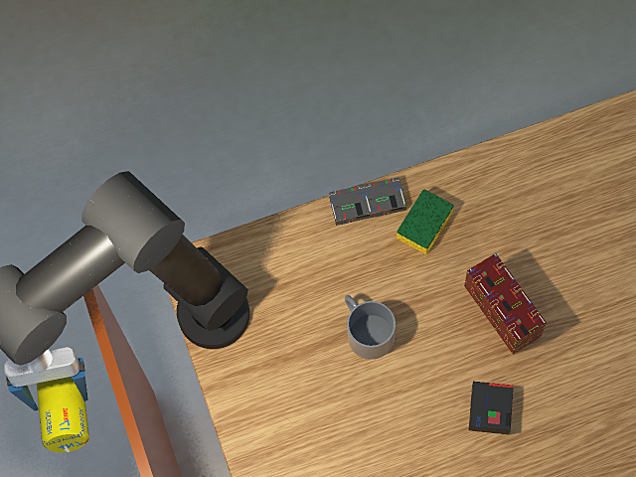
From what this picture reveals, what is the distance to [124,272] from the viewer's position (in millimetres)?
3704

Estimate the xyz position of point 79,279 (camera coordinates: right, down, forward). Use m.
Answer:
(-0.348, 0.060, 2.122)

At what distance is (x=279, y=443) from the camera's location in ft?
8.666

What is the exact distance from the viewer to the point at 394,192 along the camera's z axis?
278.6 centimetres

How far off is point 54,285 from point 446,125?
1883 mm

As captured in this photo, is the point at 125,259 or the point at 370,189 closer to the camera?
the point at 125,259

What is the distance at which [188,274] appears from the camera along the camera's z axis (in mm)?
2349

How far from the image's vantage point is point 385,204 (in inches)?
109.36

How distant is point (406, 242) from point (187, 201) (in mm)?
1130

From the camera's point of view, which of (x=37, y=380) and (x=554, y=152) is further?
(x=554, y=152)

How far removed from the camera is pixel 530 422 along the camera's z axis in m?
2.640

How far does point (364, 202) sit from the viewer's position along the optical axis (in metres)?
2.781

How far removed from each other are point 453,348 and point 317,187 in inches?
45.47

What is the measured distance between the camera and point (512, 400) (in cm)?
262.5

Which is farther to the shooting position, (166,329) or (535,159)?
(166,329)

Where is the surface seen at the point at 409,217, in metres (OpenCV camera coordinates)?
(0.173, -0.040, 2.753)

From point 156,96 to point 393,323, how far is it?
1.447 m
